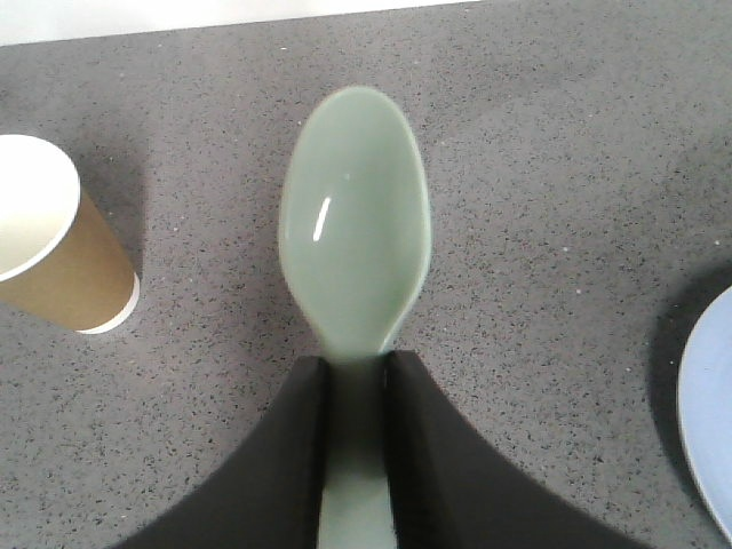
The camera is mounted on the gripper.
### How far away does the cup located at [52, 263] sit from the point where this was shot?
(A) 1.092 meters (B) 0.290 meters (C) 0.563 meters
B

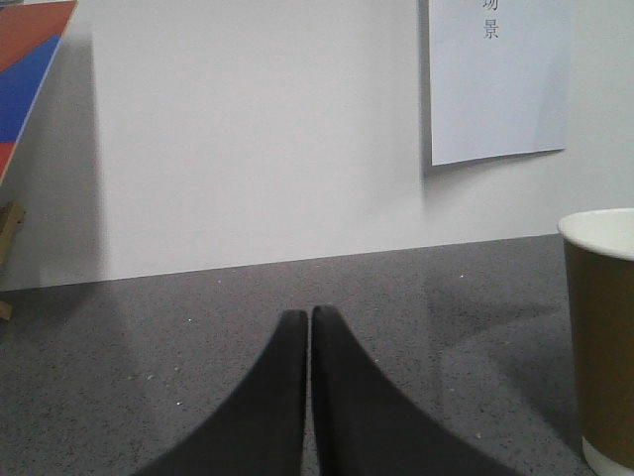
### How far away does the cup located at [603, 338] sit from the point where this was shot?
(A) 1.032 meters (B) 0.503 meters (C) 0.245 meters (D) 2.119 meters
C

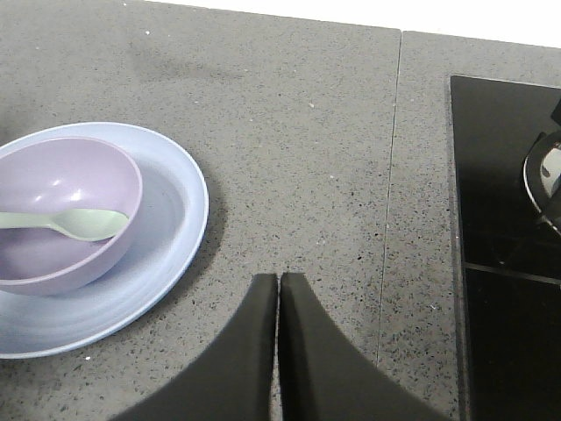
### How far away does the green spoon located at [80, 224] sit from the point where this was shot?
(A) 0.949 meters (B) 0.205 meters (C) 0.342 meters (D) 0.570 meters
C

